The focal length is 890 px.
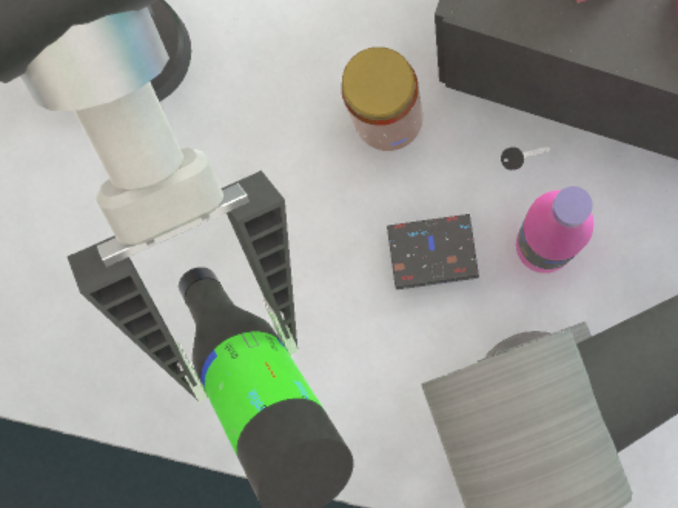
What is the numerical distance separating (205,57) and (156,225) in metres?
0.479

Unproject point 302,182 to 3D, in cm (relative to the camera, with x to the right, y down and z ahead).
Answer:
(-3.6, -7.4, 93.7)

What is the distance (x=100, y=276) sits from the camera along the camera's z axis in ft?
1.749

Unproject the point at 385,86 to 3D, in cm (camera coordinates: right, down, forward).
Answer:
(4.3, -15.1, 80.8)

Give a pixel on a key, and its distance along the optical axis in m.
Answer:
[518,157], 0.907 m

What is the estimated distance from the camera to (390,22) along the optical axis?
3.103ft

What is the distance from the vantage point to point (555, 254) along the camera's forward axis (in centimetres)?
75.3

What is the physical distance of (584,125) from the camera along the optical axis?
2.911ft

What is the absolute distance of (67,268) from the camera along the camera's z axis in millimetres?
958

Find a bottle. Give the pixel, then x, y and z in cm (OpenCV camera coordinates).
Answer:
(264, 404), at (-4.4, 9.1, 55.1)

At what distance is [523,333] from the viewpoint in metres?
0.856

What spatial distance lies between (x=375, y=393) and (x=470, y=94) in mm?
325

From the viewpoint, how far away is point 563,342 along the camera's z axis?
0.479 m

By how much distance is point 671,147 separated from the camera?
855 millimetres

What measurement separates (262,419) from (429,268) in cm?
37.4

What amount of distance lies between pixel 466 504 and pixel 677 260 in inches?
19.22
